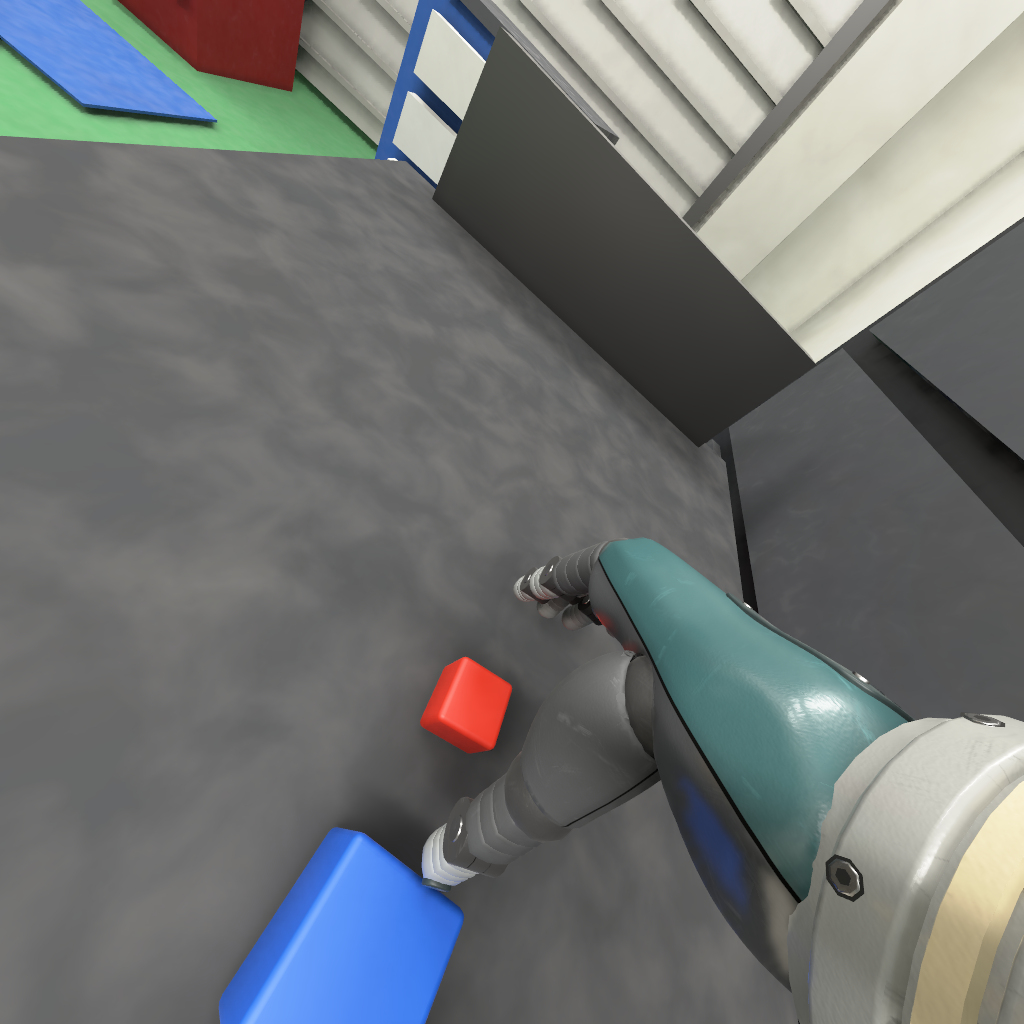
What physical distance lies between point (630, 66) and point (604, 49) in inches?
6.28

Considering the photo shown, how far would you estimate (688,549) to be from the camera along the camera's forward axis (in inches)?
17.43

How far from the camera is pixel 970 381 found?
1.482 ft

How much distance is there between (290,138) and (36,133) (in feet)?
4.05

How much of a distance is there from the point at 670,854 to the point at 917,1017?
260mm

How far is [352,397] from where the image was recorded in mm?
279

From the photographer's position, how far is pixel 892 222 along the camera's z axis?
2.21 meters

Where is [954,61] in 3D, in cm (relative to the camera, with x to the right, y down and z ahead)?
(181.3, -184.6, 159.3)

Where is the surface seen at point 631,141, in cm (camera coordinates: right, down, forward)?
(67.6, -209.7, 220.1)

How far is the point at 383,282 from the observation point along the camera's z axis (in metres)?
0.37

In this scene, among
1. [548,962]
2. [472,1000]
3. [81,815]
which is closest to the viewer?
[81,815]

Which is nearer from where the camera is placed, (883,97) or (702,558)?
(702,558)

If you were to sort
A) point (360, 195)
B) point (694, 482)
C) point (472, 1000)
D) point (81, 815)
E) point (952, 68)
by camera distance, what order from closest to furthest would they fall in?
1. point (81, 815)
2. point (472, 1000)
3. point (360, 195)
4. point (694, 482)
5. point (952, 68)

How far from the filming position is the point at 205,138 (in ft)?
5.63

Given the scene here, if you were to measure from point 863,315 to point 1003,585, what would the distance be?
2621 millimetres

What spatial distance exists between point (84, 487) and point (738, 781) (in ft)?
0.82

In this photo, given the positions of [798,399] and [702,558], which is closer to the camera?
[702,558]

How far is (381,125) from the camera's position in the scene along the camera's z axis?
2534 mm

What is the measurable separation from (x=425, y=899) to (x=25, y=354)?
288 mm

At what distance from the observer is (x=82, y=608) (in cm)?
15.0

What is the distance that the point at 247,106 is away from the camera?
2.04m

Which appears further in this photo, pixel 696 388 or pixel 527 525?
pixel 696 388

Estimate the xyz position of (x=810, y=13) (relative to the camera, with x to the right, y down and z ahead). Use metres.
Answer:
(1.337, -2.233, 1.742)
